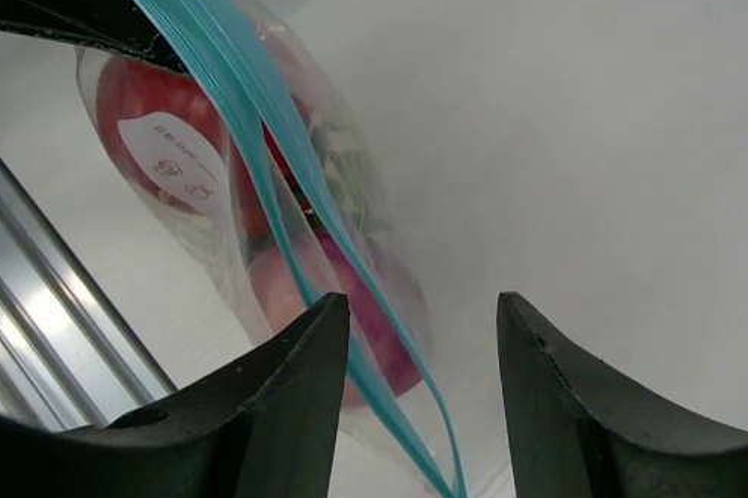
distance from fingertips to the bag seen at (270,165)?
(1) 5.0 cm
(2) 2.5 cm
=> 1
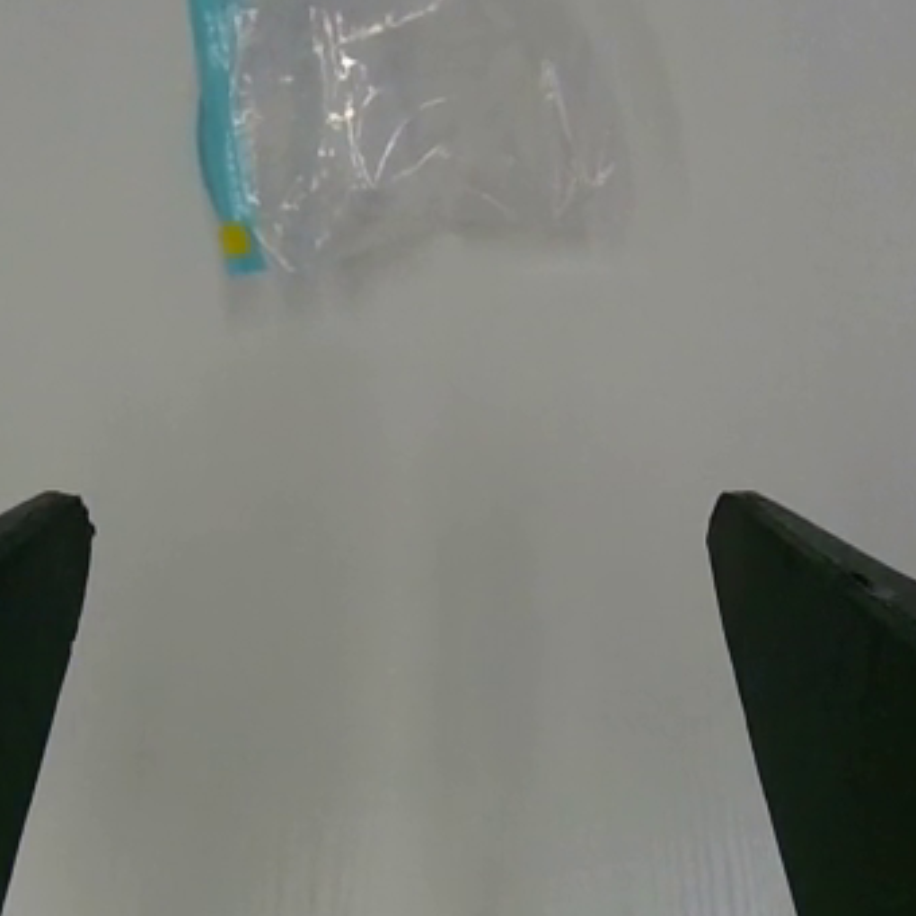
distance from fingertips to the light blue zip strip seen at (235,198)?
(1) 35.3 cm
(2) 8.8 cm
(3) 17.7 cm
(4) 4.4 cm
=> 1
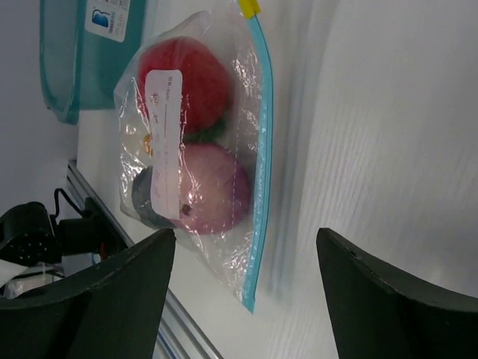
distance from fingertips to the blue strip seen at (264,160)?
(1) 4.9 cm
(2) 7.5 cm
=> 2
